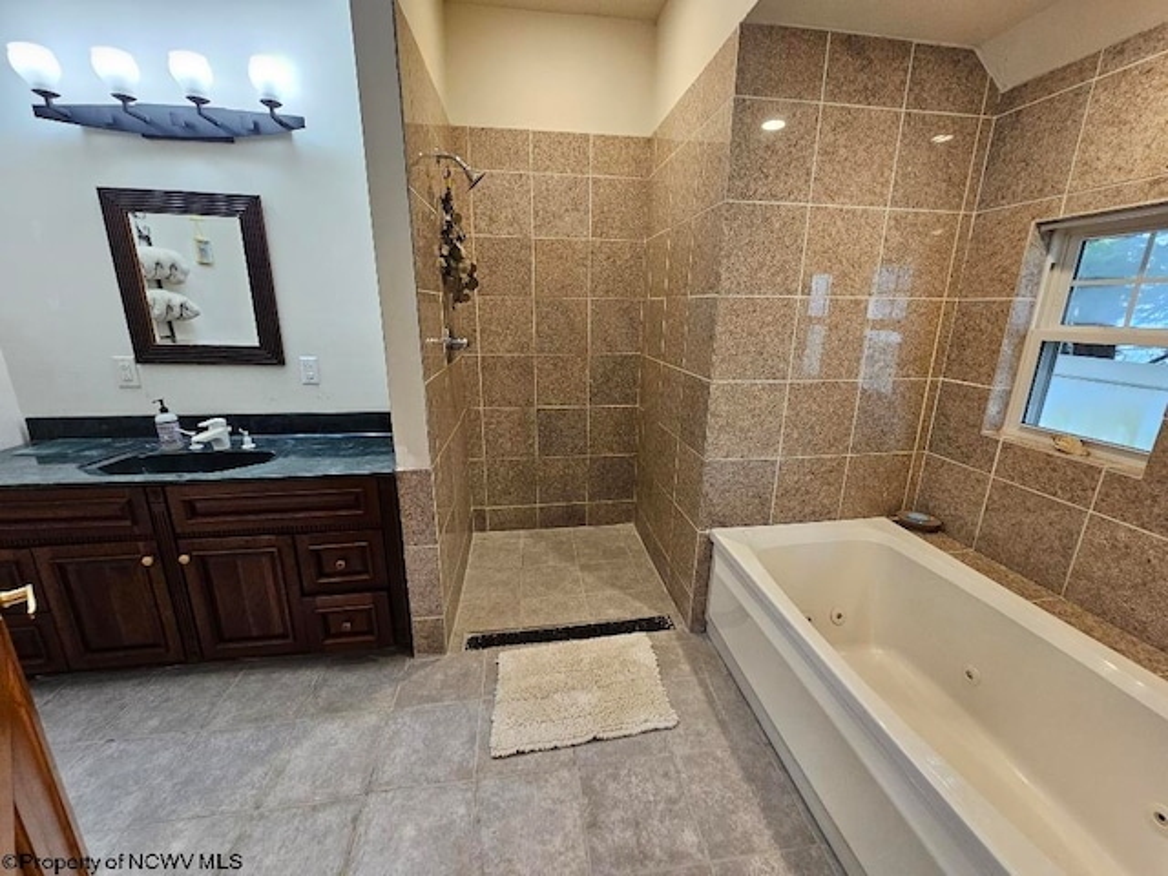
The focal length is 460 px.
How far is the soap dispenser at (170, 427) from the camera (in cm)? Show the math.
Edges: (160, 398), (173, 450)
True size ≈ 22.1 cm
Size in pixels = √((173 − 160)² + (450 − 398)²) = 54 px
Depth = focal length × true size ÷ size in pixels = 460 × 22.1 ÷ 54 = 188.3 cm
